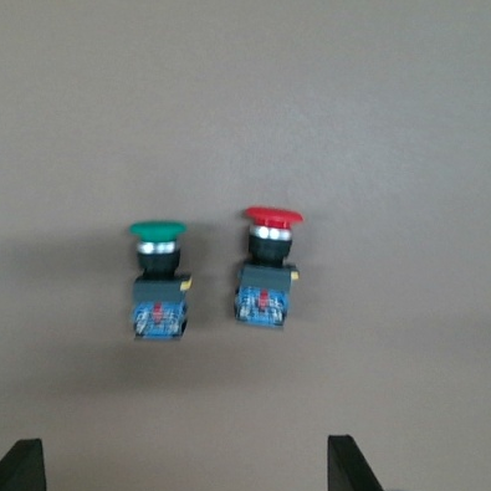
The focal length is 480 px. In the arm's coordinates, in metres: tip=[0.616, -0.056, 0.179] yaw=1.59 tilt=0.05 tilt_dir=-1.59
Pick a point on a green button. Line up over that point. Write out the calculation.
Green button: at (159, 281)
Where the gripper would land: (214, 322)
Offset right in the image ≈ -0.035 m
Offset up in the image ≈ 0.034 m
Image right, in the arm's axes = (cos(yaw), sin(yaw)) = (cos(1.59), sin(1.59)) = (-0.019, 1.000)
Image up, in the arm's axes = (-sin(yaw), cos(yaw)) = (-1.000, -0.019)
Move = offset right · image right + offset up · image up = -0.035 · (-0.019, 1.000) + 0.034 · (-1.000, -0.019) = (-0.033, -0.036) m
New position = tip + move = (0.616, -0.056) + (-0.033, -0.036) = (0.583, -0.092) m
Length of the move = √((-0.033)² + (-0.036)²) = 0.049 m
Lined up already (within 0.02 m)? 0.049 ≥ 0.02, so no
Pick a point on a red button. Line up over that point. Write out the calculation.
Red button: at (267, 269)
Where the gripper would land: (214, 322)
Offset right in the image ≈ 0.038 m
Offset up in the image ≈ 0.042 m
Image right, in the arm's axes = (cos(yaw), sin(yaw)) = (cos(1.59), sin(1.59)) = (-0.019, 1.000)
Image up, in the arm's axes = (-sin(yaw), cos(yaw)) = (-1.000, -0.019)
Move = offset right · image right + offset up · image up = 0.038 · (-0.019, 1.000) + 0.042 · (-1.000, -0.019) = (-0.043, 0.037) m
New position = tip + move = (0.616, -0.056) + (-0.043, 0.037) = (0.573, -0.019) m
Length of the move = √((-0.043)² + 0.037²) = 0.057 m
Lined up already (within 0.02 m)? 0.057 ≥ 0.02, so no
